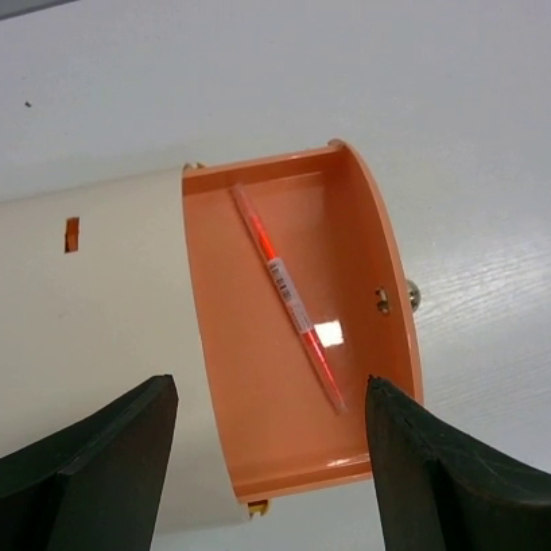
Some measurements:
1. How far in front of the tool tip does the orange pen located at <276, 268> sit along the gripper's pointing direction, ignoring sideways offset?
roughly 14.2 centimetres
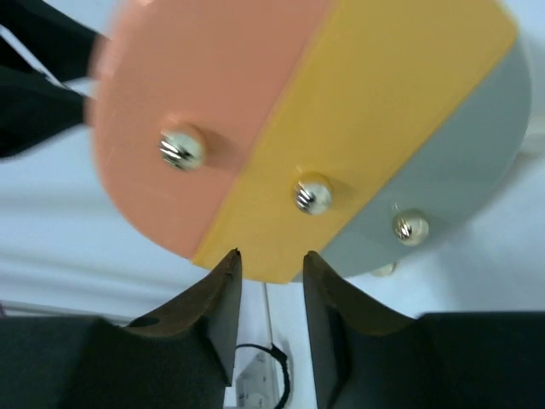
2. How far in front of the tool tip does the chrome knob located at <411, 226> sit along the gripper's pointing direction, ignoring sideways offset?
roughly 4.5 centimetres
